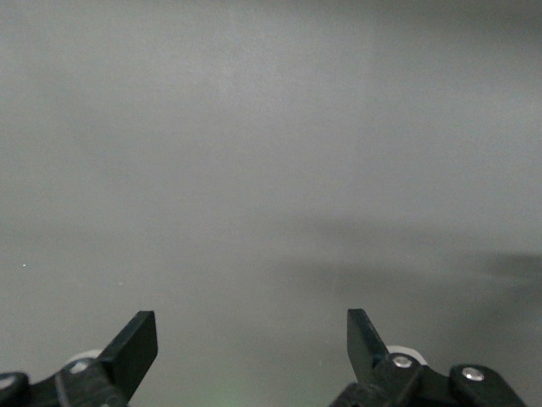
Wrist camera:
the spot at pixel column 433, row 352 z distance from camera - 56.4cm
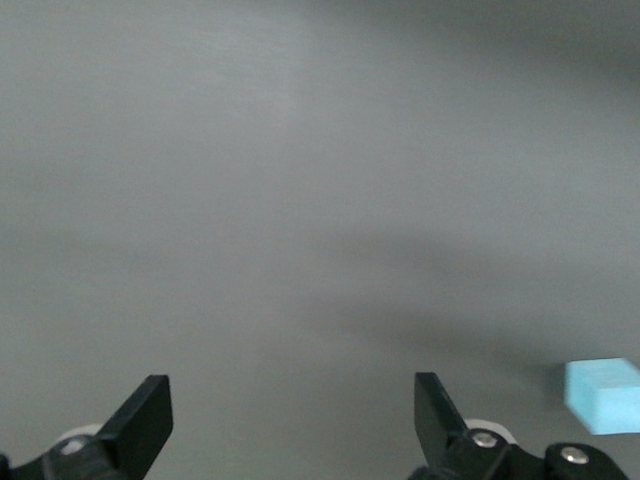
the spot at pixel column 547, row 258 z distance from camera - 47.4cm
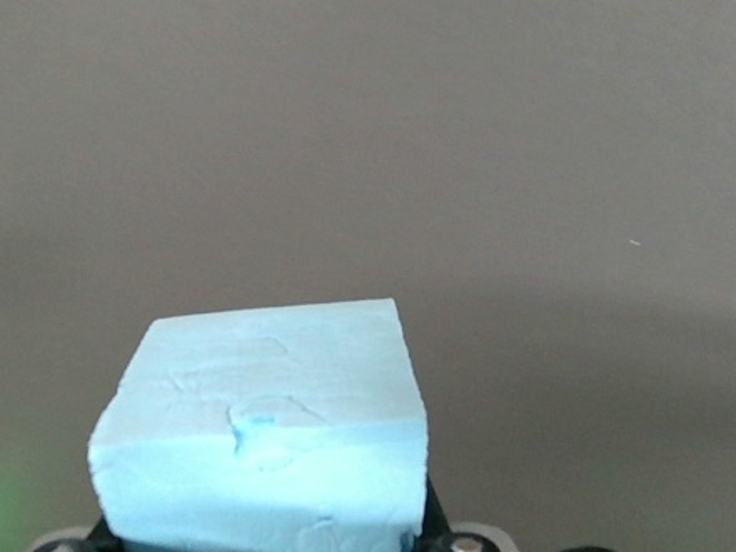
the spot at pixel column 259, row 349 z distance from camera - 13.8cm
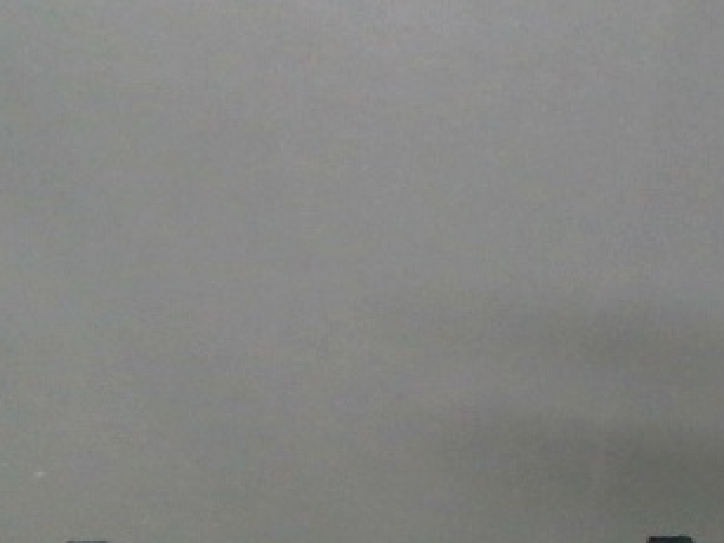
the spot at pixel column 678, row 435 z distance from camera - 57.4cm
